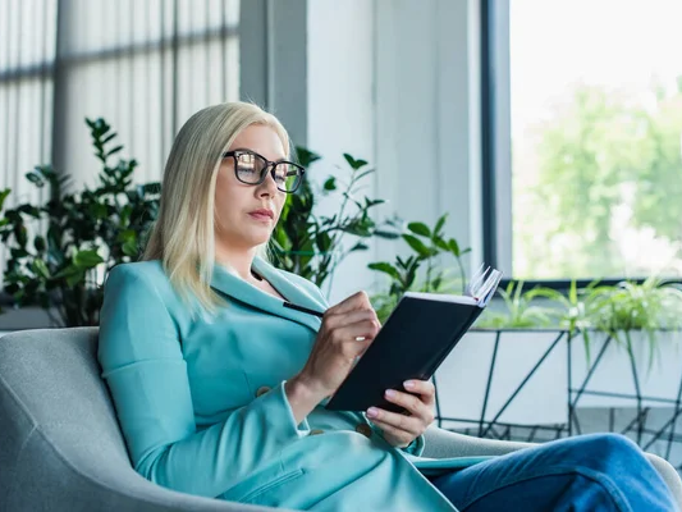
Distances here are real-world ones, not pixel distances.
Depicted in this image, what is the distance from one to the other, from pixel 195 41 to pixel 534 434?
2.18 m

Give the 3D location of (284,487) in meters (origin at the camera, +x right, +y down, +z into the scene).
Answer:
(-0.08, 0.32, 1.30)

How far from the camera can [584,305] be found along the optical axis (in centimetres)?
302

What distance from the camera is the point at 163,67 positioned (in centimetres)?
417

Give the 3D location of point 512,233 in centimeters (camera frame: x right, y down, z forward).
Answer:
(67, -9, 365)

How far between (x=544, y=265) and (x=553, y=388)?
1.23 metres

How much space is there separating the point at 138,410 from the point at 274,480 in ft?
0.71

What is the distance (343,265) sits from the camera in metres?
3.35

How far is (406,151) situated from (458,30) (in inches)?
20.1

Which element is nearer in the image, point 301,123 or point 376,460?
point 376,460

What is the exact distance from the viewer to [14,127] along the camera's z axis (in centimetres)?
468

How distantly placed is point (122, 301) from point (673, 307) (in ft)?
6.79

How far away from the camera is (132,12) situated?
4.32 m

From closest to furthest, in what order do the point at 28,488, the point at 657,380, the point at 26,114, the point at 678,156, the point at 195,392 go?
the point at 28,488
the point at 195,392
the point at 657,380
the point at 678,156
the point at 26,114

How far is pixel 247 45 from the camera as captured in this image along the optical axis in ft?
10.9

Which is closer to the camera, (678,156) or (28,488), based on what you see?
(28,488)

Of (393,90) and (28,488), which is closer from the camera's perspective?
(28,488)

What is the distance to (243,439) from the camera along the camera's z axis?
4.20ft

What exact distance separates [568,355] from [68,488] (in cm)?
173

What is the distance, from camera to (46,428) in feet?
4.09

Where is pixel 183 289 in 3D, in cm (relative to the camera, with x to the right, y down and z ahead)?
(-25, 5, 149)

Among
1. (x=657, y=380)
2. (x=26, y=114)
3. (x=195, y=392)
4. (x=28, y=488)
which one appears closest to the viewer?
(x=28, y=488)

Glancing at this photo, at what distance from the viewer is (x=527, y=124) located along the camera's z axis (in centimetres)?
367
